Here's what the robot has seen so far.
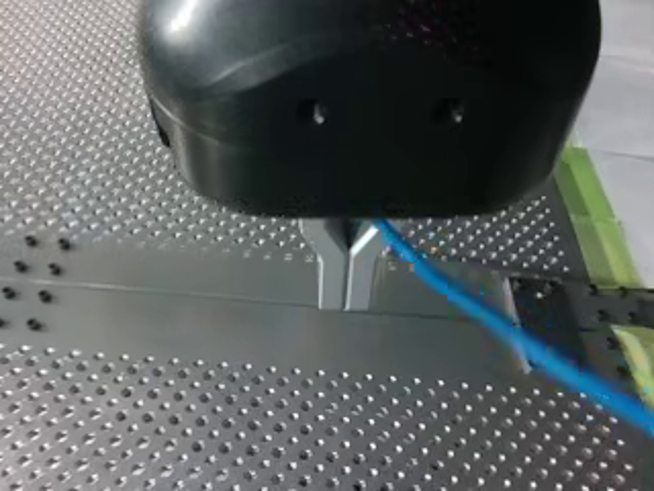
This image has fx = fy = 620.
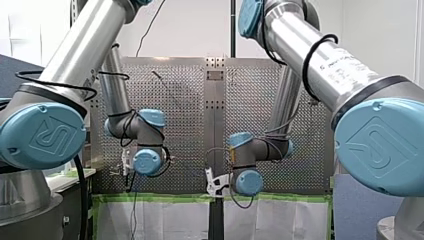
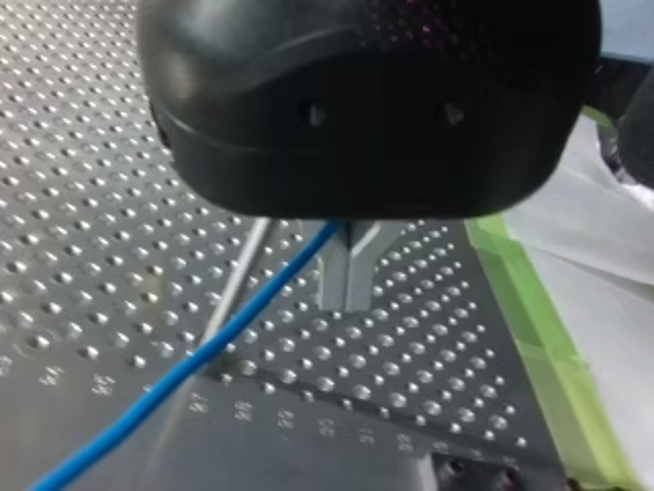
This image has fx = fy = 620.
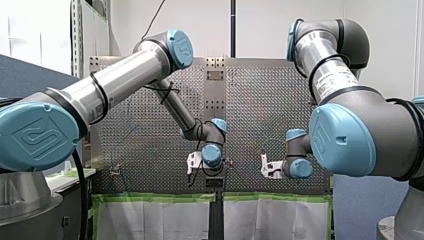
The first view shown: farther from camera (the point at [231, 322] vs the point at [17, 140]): point at [17, 140]
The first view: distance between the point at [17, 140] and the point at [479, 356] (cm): 51.8
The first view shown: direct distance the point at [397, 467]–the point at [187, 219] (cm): 30.5
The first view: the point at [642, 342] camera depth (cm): 56.6
